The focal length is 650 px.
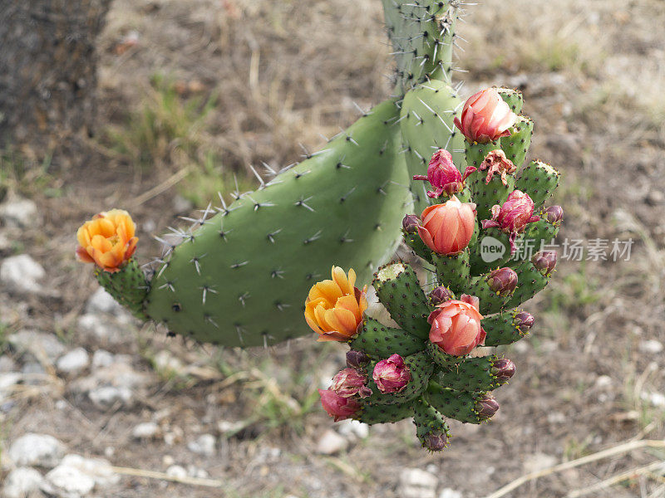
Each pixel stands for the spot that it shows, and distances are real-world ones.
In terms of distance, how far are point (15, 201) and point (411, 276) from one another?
2546mm

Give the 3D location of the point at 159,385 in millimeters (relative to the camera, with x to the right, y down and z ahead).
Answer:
(-668, 527, 2502)

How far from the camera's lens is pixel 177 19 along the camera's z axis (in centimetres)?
418

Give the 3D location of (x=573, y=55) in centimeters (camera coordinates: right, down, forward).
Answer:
(139, -112, 375)

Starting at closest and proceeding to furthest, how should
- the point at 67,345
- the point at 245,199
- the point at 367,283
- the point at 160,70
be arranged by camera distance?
the point at 245,199, the point at 367,283, the point at 67,345, the point at 160,70

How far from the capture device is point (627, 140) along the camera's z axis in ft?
11.1

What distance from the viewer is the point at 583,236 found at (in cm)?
298

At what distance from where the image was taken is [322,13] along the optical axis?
4.30m

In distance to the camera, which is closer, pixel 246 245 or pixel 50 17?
pixel 246 245

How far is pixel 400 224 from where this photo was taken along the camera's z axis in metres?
1.63

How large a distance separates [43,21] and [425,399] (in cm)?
270

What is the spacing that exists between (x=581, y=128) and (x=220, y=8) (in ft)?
7.50

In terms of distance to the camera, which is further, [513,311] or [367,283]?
[367,283]

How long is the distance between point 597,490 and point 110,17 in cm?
373

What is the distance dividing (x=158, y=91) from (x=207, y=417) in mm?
1860

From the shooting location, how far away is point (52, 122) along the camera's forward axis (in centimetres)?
311

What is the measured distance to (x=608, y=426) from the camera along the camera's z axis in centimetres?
234

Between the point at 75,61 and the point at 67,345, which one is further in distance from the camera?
the point at 75,61

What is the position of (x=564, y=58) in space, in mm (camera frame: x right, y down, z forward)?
(1329, -1091, 3711)

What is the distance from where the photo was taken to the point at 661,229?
2980 mm

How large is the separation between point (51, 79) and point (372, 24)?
203 cm

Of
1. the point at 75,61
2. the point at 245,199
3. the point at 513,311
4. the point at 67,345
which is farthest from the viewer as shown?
the point at 75,61

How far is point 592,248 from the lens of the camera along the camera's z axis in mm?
2627
